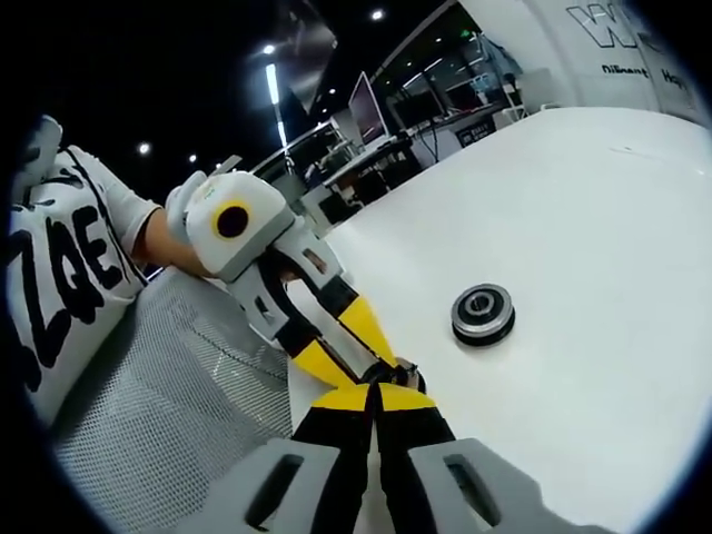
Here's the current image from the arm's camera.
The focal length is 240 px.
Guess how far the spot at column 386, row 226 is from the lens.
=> 39.2 cm
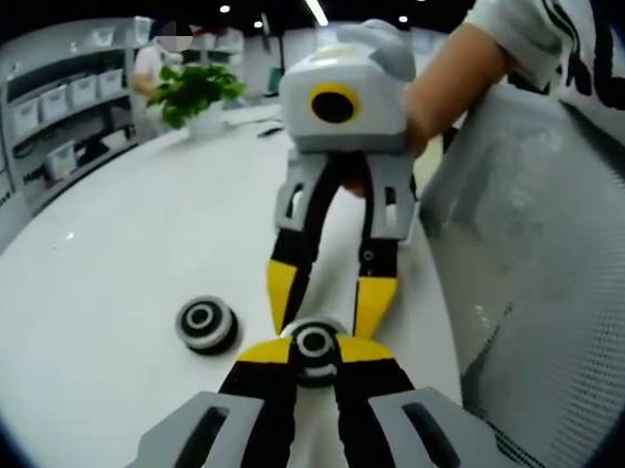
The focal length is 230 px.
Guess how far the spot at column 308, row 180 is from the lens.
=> 15.7 cm
